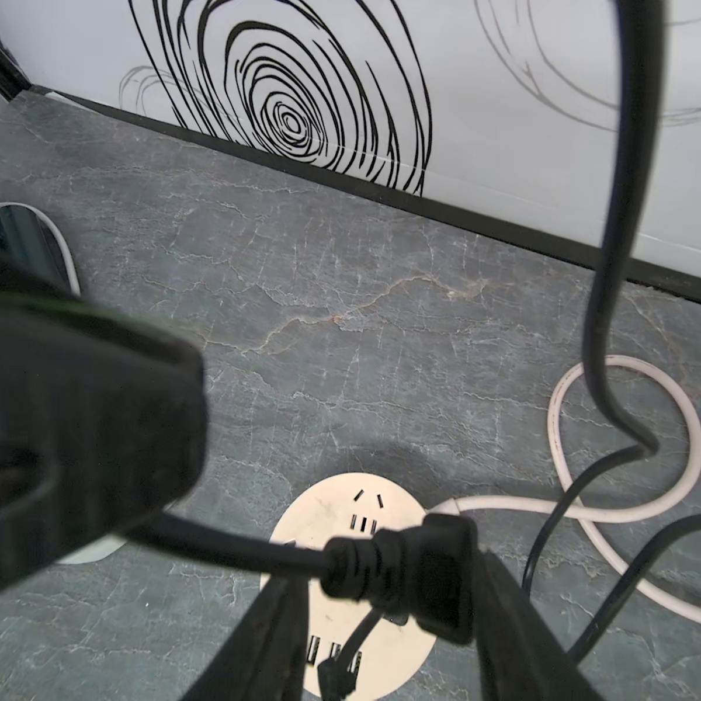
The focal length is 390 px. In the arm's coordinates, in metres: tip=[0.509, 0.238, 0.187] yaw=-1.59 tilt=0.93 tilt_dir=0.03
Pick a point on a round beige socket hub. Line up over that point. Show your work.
Round beige socket hub: at (325, 514)
Where the gripper would land: (392, 572)
Gap right in the picture ~ -0.050 m
Gap up in the picture ~ 0.025 m
Picture right, in the arm's axes = (cos(yaw), sin(yaw)) = (cos(-1.59), sin(-1.59)) = (-0.019, -1.000)
Picture up, in the arm's axes = (-sin(yaw), cos(yaw)) = (1.000, -0.019)
Move = gap right * picture right + gap up * picture up = -0.050 * (-0.019, -1.000) + 0.025 * (1.000, -0.019) = (0.026, 0.050) m
Target = tip + move = (0.509, 0.238) + (0.026, 0.050) = (0.535, 0.288) m
Length of the move = sqrt(0.026**2 + 0.050**2) = 0.056 m
Already lined up (within 0.02 m)? 0.056 >= 0.02, so no
